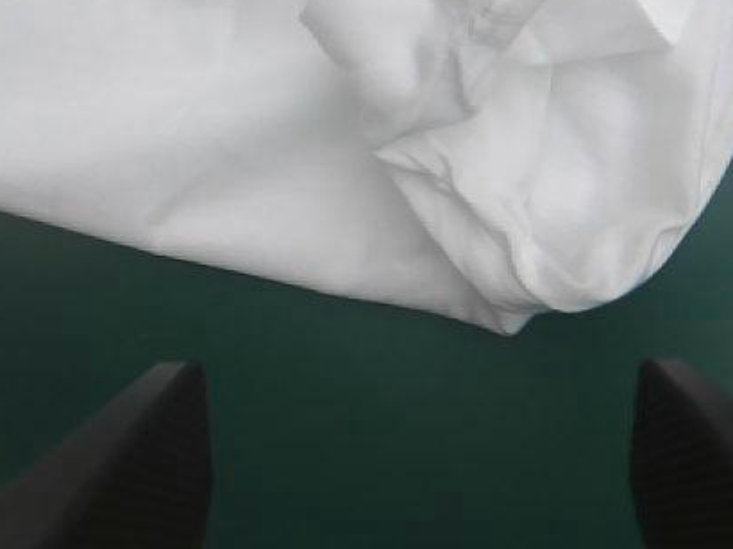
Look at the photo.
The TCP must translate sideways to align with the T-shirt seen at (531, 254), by 3 centimetres to the right.
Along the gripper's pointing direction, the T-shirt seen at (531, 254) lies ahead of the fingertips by 9 centimetres.
